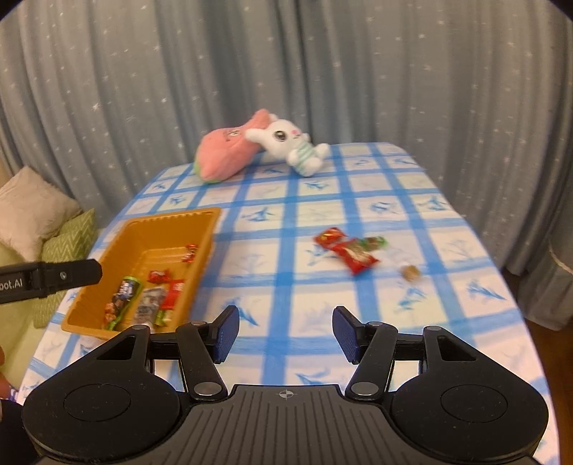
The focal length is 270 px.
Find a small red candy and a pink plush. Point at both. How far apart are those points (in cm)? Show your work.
Small red candy: at (353, 252), depth ≈ 37.7 cm
Pink plush: at (224, 152), depth ≈ 61.1 cm
Gap in the image plane ≈ 34.3 cm
Depth gap = 61.1 − 37.7 = 23.4 cm
Total distance = √(gap in the image plane² + depth gap²) = √(34.3² + 23.4²) = 41.5 cm
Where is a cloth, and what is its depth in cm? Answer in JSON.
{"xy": [267, 267], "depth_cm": 42.0}
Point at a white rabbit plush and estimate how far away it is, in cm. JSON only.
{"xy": [281, 139], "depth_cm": 57.3}
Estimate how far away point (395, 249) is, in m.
0.41
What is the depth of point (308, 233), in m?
0.47
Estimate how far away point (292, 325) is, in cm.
33.1
